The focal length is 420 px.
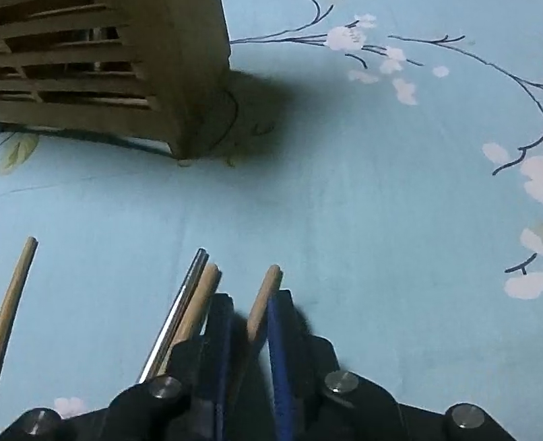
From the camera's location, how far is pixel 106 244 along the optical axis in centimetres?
15.0

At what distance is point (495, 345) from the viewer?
0.111m

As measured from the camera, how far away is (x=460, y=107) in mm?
164

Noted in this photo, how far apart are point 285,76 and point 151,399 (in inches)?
6.20

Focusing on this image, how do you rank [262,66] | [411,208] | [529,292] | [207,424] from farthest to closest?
[262,66]
[411,208]
[529,292]
[207,424]

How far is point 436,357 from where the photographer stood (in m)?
0.112

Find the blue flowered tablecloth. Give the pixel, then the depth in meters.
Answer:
[405,209], 0.141 meters

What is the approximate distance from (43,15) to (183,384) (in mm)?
133

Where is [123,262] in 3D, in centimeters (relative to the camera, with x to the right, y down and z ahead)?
(-5.4, 1.6, 14.5)

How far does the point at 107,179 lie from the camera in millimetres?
169

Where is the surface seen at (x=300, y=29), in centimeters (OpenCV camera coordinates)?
(1.7, -10.4, 21.0)

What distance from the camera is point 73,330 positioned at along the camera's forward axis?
0.132 meters

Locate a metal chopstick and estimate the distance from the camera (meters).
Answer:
[186, 297], 0.135 meters

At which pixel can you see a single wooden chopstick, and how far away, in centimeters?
[1,328], 13.4 centimeters

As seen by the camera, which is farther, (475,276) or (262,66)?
(262,66)

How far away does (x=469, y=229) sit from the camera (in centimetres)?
13.3

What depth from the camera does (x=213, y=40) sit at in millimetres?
171

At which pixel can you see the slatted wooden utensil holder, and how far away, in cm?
(76, 7), 11.6 cm

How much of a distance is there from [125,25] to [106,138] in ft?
0.249

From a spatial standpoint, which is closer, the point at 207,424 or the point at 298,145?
the point at 207,424

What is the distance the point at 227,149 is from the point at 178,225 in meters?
0.039
